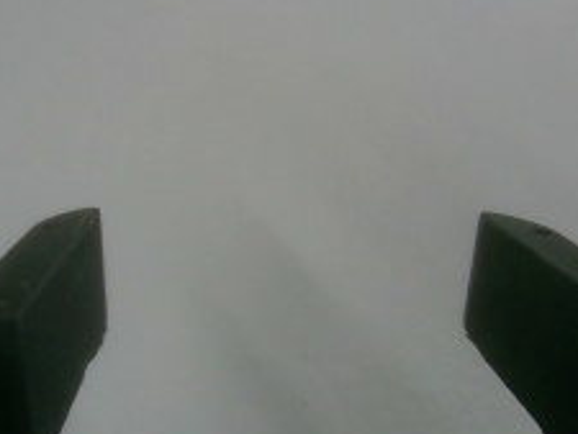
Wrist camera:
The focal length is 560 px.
In the actual world, the spot at x=312, y=245 is how far from the spot at x=422, y=317?
(A) 4cm
(B) 8cm
(C) 17cm
(D) 2cm
=> (A)
How far back from the lens is the spot at x=196, y=353?
(A) 5cm
(B) 18cm
(C) 34cm
(D) 9cm
=> (B)
Compare the spot at x=427, y=142 with the spot at x=258, y=363: which one is closer to the camera?
(A) the spot at x=258, y=363
(B) the spot at x=427, y=142
=> (A)
Looking at this photo, what's the depth of the spot at x=109, y=263?
(A) 9cm
(B) 19cm
=> (B)
Please report the distance between the lens and the spot at x=127, y=381.
(A) 29cm
(B) 10cm
(C) 48cm
(D) 17cm
=> (D)
what's the real distance the spot at x=196, y=353 to the spot at x=258, y=363
(A) 4cm
(B) 2cm
(C) 7cm
(D) 12cm
=> (B)
Is the spot at x=312, y=245 more distant from the camera than 10cm?
(A) No
(B) Yes
=> (B)
Along the viewing direction, how far away is the spot at x=422, y=317?
(A) 19cm
(B) 13cm
(C) 40cm
(D) 27cm
=> (A)
